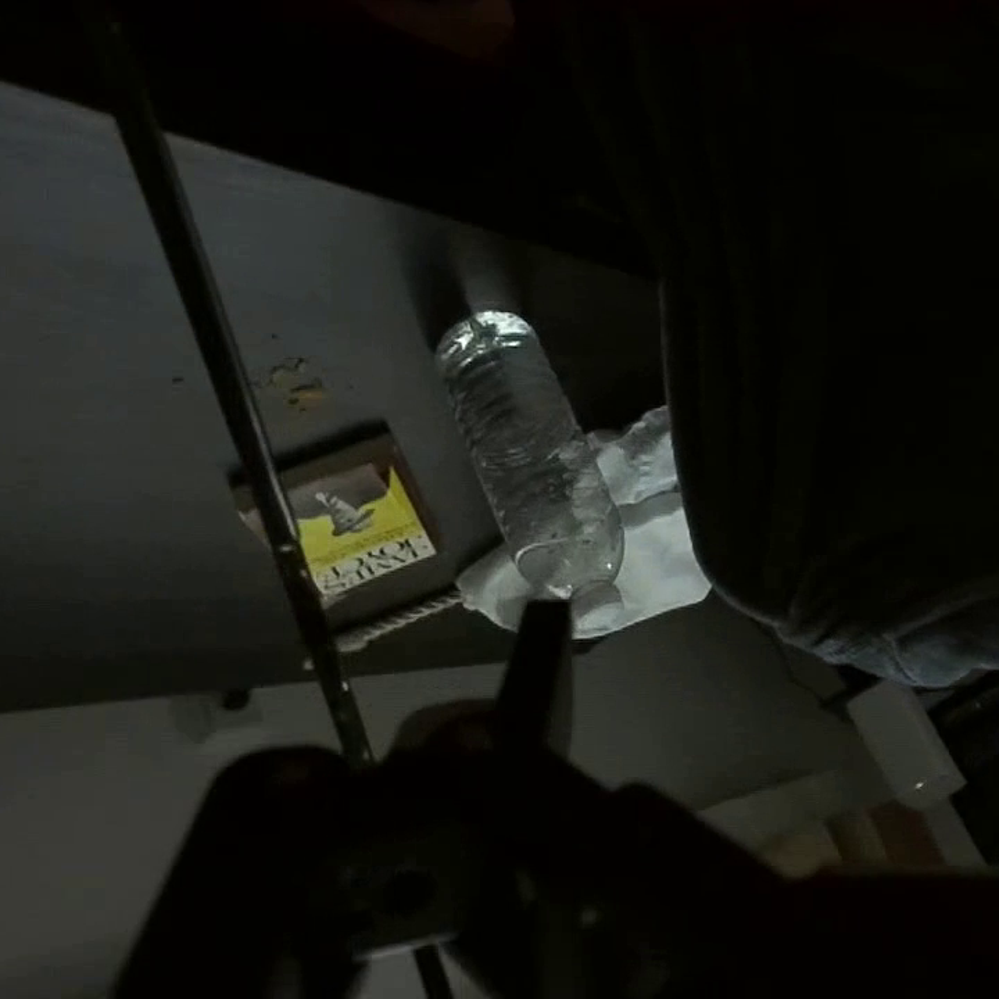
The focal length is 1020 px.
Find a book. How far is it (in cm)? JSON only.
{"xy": [351, 494], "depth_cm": 65.9}
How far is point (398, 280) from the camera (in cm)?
53.3
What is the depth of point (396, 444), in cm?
65.4
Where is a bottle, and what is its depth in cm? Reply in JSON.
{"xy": [543, 483], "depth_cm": 54.0}
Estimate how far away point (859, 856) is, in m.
1.594
